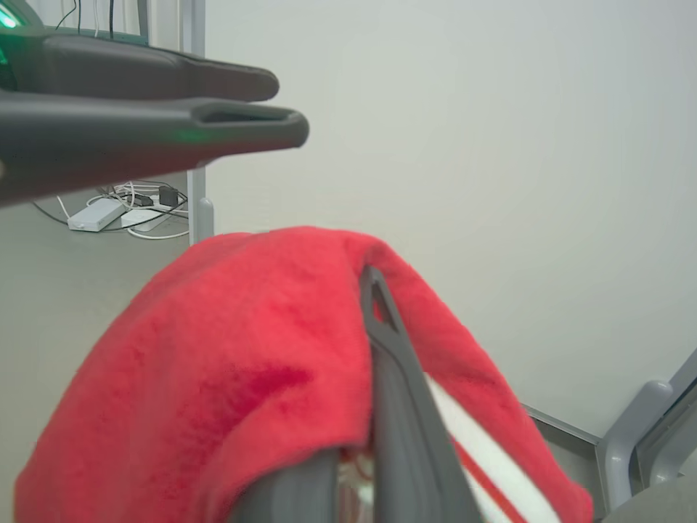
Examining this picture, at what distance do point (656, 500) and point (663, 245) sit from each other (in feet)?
1.066

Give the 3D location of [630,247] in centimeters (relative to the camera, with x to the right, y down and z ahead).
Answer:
(40.7, -2.0, 49.0)

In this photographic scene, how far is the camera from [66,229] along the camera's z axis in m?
1.101

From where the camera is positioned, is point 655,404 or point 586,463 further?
point 586,463

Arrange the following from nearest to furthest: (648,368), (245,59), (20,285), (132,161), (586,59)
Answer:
(132,161) → (586,59) → (648,368) → (245,59) → (20,285)

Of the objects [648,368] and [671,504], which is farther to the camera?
[648,368]

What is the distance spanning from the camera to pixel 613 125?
1.466ft

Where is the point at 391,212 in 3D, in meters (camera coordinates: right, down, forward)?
(0.078, -0.089, 0.643)

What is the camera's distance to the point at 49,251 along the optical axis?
991mm

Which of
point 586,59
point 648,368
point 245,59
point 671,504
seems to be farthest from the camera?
point 245,59

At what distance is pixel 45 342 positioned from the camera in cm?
72.4

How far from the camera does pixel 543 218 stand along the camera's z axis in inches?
20.88

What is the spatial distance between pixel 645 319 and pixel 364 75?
1.910ft

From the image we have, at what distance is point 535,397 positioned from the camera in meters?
0.652

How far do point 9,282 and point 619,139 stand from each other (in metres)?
1.279

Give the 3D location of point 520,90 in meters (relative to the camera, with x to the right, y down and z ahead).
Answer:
(0.240, -0.240, 0.482)

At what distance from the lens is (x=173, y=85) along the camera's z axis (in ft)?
0.360

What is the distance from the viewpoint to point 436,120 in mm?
549

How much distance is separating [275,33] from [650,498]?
0.837 meters

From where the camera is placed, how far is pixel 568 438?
0.708m

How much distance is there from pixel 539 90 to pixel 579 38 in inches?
2.88

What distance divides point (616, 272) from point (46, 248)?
4.422ft

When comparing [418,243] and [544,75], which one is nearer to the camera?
[544,75]
